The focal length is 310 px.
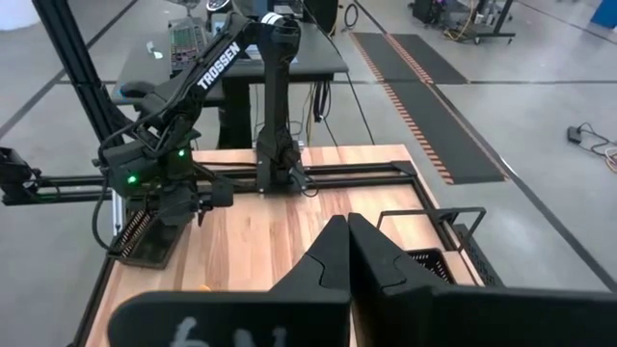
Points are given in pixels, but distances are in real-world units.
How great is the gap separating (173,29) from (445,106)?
2533 millimetres

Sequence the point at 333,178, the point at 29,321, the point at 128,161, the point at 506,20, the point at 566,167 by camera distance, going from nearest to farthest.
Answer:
the point at 128,161, the point at 333,178, the point at 29,321, the point at 566,167, the point at 506,20

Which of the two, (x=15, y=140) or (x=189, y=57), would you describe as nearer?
(x=189, y=57)

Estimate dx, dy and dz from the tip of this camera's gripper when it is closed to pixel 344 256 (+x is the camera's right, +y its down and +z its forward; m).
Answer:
(-0.003, 0.000, -0.037)

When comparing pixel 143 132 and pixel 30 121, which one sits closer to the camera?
pixel 143 132

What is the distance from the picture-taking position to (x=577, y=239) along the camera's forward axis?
1906 millimetres

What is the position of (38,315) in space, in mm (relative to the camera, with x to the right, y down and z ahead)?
(-1295, 660, 1453)

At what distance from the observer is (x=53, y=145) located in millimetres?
2299

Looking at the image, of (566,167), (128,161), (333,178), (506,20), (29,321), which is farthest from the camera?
(506,20)

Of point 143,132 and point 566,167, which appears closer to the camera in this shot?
point 143,132

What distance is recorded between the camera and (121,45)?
3.699 metres

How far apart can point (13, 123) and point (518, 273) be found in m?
3.715

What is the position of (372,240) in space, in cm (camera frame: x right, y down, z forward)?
(1.6, 1.7, 8.2)

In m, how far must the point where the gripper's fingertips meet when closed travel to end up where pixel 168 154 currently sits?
0.473

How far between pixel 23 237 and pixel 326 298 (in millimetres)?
2399

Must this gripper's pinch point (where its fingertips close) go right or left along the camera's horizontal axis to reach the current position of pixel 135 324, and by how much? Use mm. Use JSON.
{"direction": "left", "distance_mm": 31}

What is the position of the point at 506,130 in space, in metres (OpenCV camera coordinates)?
(1.748, -0.405, 2.790)

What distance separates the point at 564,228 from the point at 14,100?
4.389 m

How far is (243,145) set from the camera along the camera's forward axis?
4.049ft

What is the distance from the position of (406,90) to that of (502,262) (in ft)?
6.711

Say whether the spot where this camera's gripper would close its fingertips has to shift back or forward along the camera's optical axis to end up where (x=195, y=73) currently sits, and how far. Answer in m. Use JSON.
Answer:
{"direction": "forward", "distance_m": 0.383}

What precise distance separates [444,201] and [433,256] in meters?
1.604

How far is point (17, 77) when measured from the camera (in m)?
2.991

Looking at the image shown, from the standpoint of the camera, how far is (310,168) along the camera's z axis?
885 millimetres

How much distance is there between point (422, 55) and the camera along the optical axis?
3977 millimetres

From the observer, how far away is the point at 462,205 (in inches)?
80.62

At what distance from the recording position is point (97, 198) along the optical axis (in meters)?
0.765
